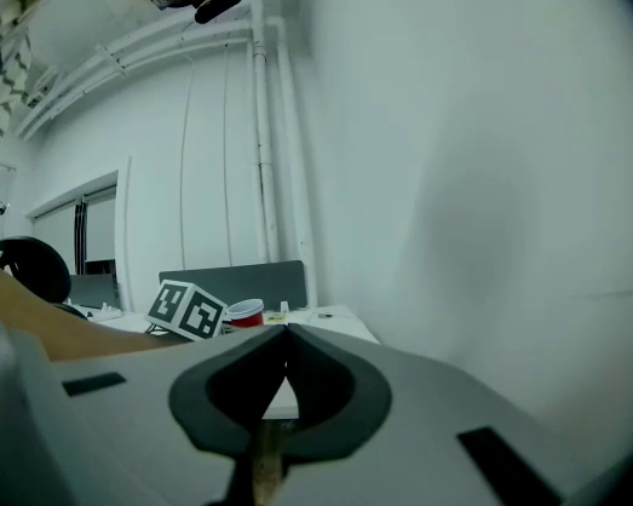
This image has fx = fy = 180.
> The spot at (393, 225): less than 300 millimeters from camera?
no
> The spot at (331, 101): less than 2000 millimeters from camera?
yes
> The spot at (133, 195): less than 440 millimeters from camera?
no
